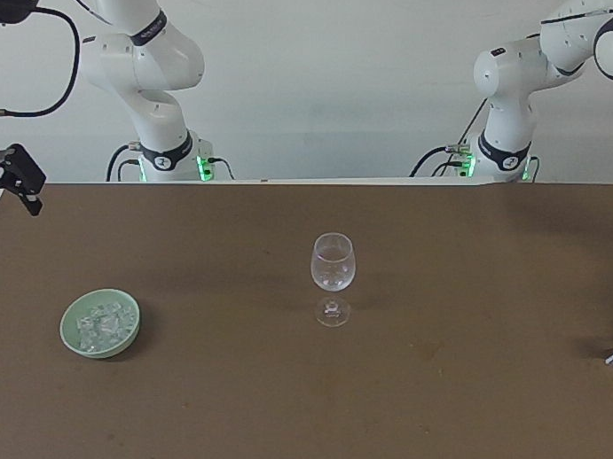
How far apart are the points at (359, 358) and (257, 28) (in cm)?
110.0
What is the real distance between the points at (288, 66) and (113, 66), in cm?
71.1
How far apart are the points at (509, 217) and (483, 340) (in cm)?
32.8
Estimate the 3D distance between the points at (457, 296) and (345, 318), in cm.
22.7
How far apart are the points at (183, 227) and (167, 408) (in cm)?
41.5
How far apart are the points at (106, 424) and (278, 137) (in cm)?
126.9
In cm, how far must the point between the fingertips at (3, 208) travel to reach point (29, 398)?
37.3
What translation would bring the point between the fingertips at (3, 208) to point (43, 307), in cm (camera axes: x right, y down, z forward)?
-12.4, 14.1, 32.6
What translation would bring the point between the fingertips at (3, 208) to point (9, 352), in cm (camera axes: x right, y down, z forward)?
-15.3, 21.9, 26.7
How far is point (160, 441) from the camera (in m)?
0.891
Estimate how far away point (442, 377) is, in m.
0.967
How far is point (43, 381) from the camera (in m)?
0.947
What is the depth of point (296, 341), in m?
1.006
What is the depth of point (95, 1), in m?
0.990
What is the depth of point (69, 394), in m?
0.937
